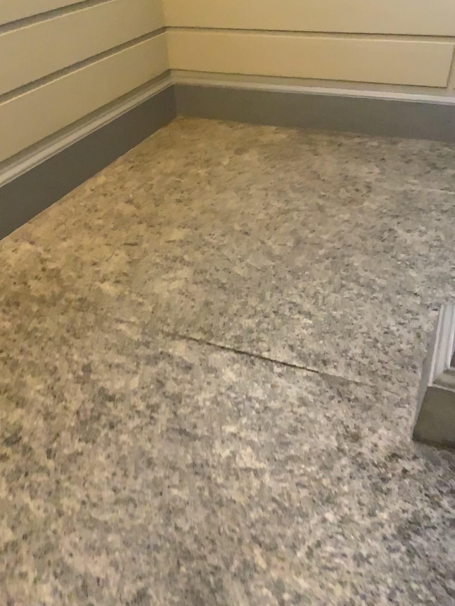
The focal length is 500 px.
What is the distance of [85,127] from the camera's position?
3.20 metres

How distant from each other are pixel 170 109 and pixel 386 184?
1.94 metres

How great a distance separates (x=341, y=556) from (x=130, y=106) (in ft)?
10.5

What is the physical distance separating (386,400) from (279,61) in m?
2.81

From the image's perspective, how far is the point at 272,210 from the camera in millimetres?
2850

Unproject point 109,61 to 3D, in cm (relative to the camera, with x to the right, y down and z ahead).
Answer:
(-77, -155, 332)

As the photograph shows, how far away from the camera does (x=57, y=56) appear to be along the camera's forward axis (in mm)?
2873

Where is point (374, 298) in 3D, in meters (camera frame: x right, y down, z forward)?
(0.64, 0.01, 2.18)

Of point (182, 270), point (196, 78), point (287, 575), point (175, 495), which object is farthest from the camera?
point (196, 78)

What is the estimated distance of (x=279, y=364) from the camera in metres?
1.90

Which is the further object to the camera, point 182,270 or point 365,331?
point 182,270

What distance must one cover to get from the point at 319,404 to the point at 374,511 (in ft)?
1.31

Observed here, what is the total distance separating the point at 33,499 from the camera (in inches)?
59.3

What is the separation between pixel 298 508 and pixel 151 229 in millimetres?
1750

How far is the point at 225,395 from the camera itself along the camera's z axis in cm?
179

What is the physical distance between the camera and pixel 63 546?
4.57 feet

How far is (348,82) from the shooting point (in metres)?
3.52

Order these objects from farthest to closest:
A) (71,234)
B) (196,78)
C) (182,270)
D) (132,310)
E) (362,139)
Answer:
(196,78), (362,139), (71,234), (182,270), (132,310)

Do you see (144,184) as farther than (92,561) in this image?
Yes

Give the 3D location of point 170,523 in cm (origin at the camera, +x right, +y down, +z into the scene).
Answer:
(-16, 64, 143)

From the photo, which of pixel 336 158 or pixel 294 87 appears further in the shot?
pixel 294 87

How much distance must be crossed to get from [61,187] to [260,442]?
2153mm

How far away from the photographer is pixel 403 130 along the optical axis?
3.51m
